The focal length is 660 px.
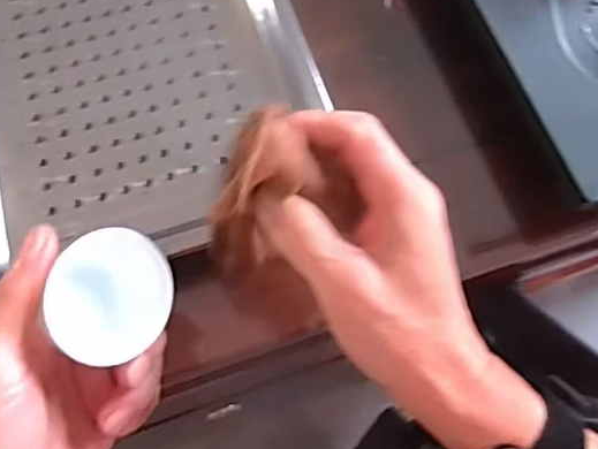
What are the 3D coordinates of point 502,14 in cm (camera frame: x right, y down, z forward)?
(13.9, -14.5, 43.7)

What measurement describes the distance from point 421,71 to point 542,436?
0.326 meters

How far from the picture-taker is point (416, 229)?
0.938 feet

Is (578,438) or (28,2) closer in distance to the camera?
(578,438)

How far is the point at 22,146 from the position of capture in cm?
42.0

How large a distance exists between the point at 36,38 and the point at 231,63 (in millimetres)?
138

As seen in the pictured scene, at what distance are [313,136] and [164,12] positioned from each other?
21.7cm

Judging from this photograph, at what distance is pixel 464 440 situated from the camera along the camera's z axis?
305 mm

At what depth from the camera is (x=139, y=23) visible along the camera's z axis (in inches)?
17.92

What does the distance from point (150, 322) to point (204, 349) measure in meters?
0.233

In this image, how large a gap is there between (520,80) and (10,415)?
344 mm

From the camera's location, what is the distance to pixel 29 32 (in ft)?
1.464

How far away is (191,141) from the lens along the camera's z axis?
43.0cm

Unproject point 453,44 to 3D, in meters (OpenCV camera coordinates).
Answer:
(0.120, -0.141, 0.500)

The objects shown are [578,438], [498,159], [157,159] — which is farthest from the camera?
[498,159]

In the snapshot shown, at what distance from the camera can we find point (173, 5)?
1.510 feet

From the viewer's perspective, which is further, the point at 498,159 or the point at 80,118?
the point at 498,159

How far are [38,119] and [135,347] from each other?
0.668 ft

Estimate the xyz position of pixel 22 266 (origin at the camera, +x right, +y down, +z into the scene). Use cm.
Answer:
(-11.8, 1.6, 28.8)

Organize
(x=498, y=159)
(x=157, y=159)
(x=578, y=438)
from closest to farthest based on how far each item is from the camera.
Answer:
(x=578, y=438) → (x=157, y=159) → (x=498, y=159)

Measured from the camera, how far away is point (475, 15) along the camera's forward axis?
17.77 inches

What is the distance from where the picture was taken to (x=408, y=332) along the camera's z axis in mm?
288

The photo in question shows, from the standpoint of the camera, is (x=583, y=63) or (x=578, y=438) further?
(x=583, y=63)
